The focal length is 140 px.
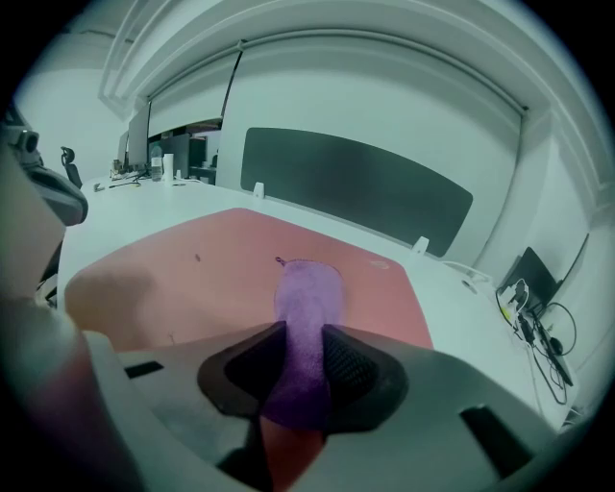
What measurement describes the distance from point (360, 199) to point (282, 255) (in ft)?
1.04

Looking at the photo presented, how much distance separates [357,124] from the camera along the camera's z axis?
516mm

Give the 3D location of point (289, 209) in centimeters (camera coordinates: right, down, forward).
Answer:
(-6.1, -13.8, 47.0)

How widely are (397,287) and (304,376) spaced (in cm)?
20.4

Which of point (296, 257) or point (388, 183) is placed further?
point (388, 183)

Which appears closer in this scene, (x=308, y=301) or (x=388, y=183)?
(x=308, y=301)

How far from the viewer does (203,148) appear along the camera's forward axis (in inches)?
56.26

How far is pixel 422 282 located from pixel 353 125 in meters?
0.69

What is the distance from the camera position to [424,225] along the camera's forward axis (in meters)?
0.38

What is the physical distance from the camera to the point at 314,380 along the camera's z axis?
0.278 ft

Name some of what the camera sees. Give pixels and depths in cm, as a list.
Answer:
- cloth [306, 308]: 11.0 cm

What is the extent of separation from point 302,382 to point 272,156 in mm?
553

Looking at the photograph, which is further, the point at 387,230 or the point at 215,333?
the point at 387,230

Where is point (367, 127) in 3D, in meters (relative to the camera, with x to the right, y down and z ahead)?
(0.269, -0.556, 0.509)

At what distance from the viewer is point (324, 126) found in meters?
0.56

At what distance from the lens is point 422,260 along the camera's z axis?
0.36m

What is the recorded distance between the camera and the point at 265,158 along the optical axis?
439 millimetres

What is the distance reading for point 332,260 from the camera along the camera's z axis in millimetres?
242
